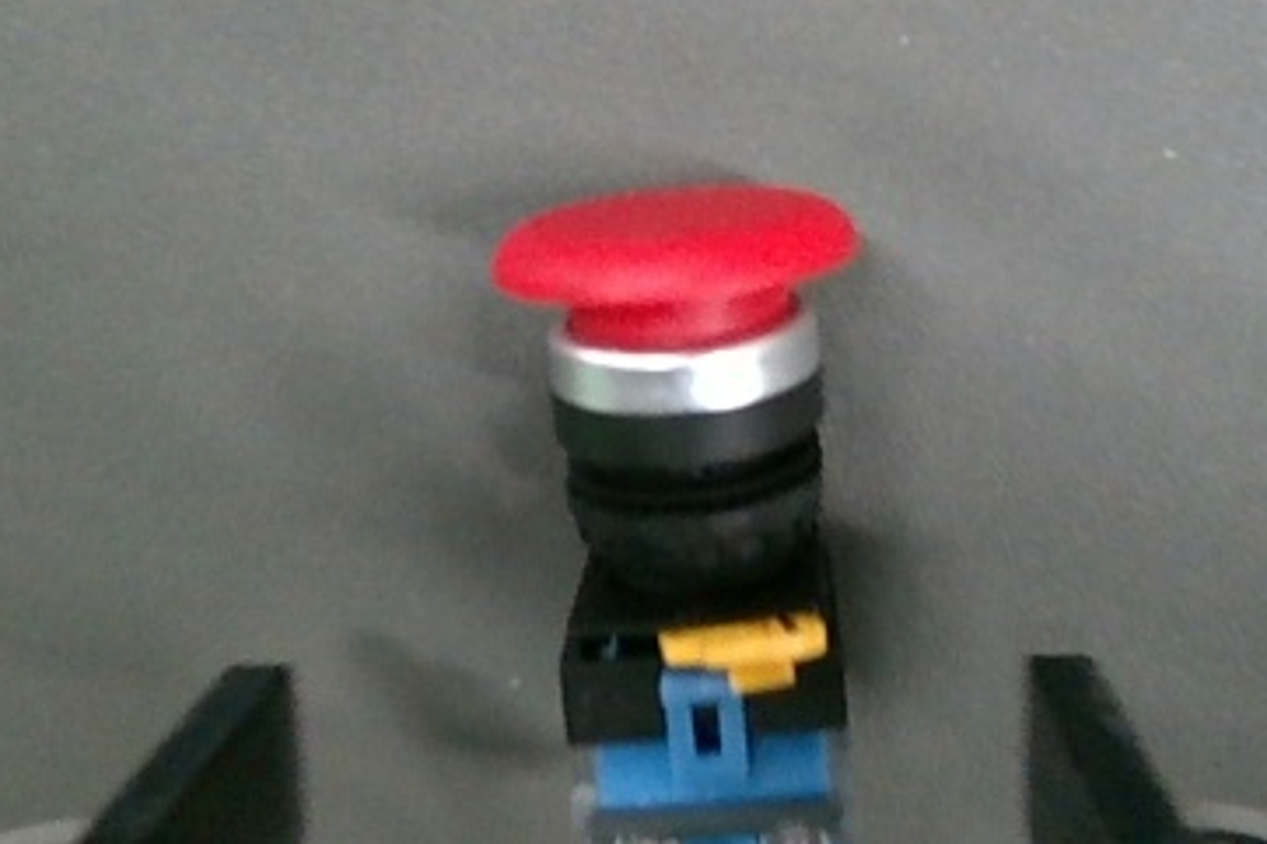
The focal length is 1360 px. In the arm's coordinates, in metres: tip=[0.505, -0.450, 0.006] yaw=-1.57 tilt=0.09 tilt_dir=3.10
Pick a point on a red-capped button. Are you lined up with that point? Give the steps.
Red-capped button: at (680, 551)
Where the gripper would land: (667, 759)
Error right in the image ≈ 0.004 m
Error up in the image ≈ 0.035 m
Image right, in the arm's axes = (cos(yaw), sin(yaw)) = (cos(-1.57), sin(-1.57)) = (0.001, -1.000)
Image up, in the arm's axes = (-sin(yaw), cos(yaw)) = (1.000, 0.001)
Move = error right × image right + error up × image up = 0.004 × (0.001, -1.000) + 0.035 × (1.000, 0.001) = (0.035, -0.004) m
New position = tip + move = (0.505, -0.450) + (0.035, -0.004) = (0.540, -0.454) m
Length of the move = √(0.035² + (-0.004)²) = 0.035 m
Lined up (within 0.02 m)? 0.035 ≥ 0.02, so no
